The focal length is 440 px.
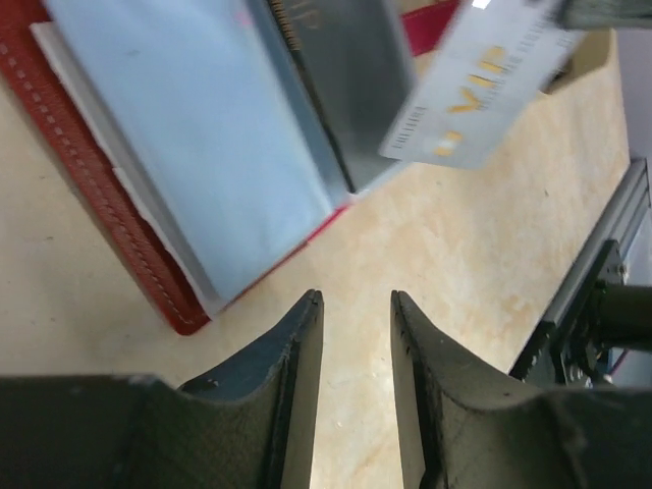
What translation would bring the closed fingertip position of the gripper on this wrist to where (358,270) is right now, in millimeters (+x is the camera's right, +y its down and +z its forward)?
(5, -7, 53)

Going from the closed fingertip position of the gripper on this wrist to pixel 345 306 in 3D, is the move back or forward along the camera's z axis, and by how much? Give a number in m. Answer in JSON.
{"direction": "forward", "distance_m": 0.047}

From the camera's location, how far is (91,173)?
12.3cm

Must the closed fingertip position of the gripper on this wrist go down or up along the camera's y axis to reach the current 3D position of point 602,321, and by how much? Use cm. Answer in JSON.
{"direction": "down", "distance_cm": 5.3}

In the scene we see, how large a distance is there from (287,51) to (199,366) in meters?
0.11

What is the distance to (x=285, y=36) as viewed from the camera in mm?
152

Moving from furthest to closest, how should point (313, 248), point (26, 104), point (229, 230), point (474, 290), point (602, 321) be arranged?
point (602, 321) > point (474, 290) > point (313, 248) > point (229, 230) > point (26, 104)

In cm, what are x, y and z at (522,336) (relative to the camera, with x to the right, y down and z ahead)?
(14.9, 7.0, 32.4)

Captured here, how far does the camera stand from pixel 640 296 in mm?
378

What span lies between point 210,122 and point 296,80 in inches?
1.52

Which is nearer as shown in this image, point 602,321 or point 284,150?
point 284,150

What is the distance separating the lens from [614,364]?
1.552 ft

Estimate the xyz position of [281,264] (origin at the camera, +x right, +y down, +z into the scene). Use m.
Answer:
(-0.017, 0.008, 0.171)

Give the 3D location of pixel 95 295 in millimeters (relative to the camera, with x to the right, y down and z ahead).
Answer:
(-65, 15, 129)

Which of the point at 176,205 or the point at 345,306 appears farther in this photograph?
the point at 345,306

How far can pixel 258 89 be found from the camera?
0.15m

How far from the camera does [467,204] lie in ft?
0.87

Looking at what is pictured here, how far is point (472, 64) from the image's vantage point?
144 millimetres

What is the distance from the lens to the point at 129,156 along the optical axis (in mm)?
126

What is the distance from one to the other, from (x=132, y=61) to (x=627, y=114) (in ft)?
2.22

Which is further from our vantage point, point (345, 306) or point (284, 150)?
point (345, 306)

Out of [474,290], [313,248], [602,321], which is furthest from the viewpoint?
[602,321]

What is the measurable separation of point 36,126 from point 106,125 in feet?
0.06

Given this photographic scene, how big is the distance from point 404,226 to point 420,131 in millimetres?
73

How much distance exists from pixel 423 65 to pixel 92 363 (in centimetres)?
20.1

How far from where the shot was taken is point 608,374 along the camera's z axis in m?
0.46

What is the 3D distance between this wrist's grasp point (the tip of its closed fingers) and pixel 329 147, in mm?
62
